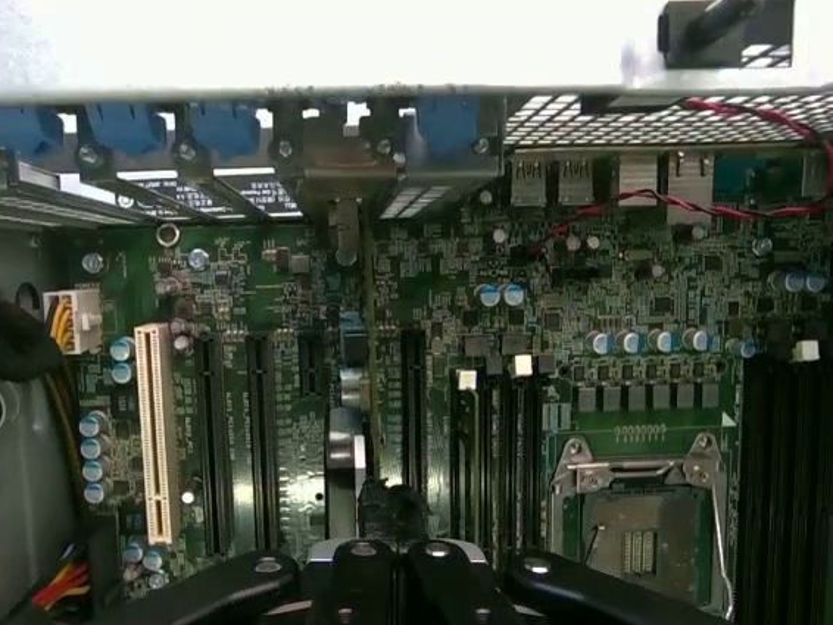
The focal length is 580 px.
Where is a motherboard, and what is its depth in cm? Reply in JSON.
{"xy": [533, 362], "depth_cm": 22.3}
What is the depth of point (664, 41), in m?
0.081
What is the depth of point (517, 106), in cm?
12.7
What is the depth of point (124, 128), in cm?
10.7
